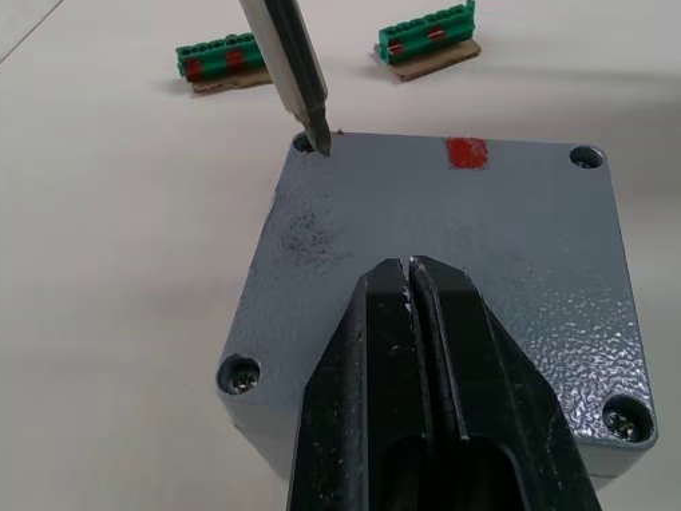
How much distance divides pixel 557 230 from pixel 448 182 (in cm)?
2.6

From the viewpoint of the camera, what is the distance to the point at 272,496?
0.459 ft

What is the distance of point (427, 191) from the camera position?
4.68 inches

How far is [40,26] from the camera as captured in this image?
0.289 m

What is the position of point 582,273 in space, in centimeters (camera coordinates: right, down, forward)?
(4.8, 0.4, 10.4)

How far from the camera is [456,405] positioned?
6.2cm

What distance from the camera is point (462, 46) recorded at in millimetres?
243

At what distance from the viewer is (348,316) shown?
8.7 cm

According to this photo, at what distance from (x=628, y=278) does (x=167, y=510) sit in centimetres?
12.5

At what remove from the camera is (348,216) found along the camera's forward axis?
0.385ft

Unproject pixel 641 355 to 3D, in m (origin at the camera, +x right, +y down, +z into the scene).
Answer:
(0.054, 0.018, 0.092)

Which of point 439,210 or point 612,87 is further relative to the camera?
point 612,87

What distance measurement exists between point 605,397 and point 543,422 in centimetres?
3.2

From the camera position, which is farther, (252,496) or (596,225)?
(252,496)

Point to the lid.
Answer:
[462,234]

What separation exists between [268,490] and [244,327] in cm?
6.1

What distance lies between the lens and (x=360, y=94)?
0.233 meters

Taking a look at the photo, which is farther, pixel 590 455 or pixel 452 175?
pixel 452 175
